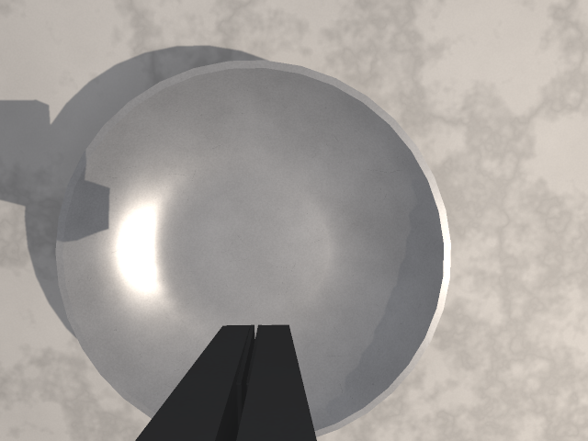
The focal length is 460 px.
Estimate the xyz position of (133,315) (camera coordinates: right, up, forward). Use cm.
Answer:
(-7.5, -4.5, 21.6)

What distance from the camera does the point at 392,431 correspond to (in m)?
0.242

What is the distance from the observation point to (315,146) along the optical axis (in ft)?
0.695

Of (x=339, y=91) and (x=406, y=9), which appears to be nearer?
(x=339, y=91)

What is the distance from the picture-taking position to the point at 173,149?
20.8 centimetres

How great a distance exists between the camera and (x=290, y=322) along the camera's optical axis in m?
0.229

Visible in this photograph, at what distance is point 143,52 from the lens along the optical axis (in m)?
0.215

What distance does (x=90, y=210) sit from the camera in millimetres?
199

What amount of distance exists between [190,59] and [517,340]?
21.4 cm

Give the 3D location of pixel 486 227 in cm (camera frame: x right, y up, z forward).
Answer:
(9.5, -0.3, 22.7)

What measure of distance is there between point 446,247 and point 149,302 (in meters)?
0.139

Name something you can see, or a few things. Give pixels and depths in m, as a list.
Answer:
- bowl [254, 235]: 0.223 m

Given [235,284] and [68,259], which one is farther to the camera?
[235,284]

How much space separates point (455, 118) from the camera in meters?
0.220

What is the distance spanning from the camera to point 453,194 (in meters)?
0.225

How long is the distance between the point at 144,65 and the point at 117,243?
84 mm

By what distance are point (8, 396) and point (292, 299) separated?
15.6 cm

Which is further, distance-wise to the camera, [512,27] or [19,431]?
[19,431]
